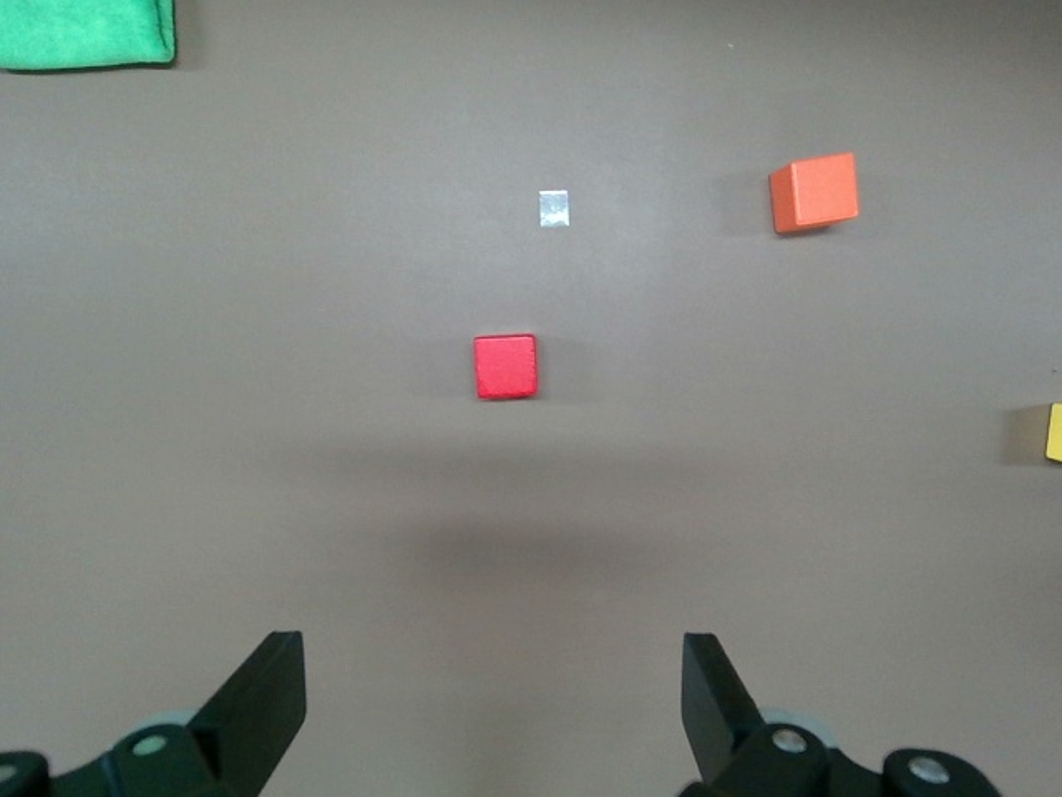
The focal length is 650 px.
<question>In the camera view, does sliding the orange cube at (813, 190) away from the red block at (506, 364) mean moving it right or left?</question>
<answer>right</answer>
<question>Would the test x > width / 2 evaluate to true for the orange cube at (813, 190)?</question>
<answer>yes</answer>
